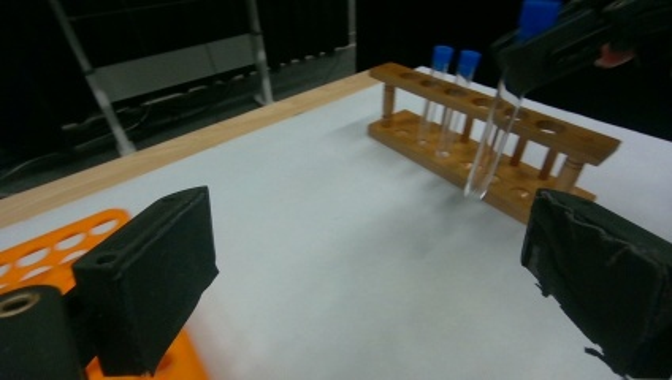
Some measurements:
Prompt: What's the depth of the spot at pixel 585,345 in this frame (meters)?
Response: 0.221 meters.

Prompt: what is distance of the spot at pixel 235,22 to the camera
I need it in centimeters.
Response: 193.9 centimeters.

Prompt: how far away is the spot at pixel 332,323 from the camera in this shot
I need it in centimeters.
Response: 24.1 centimeters.

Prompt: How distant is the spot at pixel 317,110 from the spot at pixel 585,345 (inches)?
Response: 15.8 inches.

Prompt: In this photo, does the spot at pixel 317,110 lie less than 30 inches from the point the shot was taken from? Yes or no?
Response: Yes.

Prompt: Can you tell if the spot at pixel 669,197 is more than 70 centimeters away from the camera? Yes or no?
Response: No.

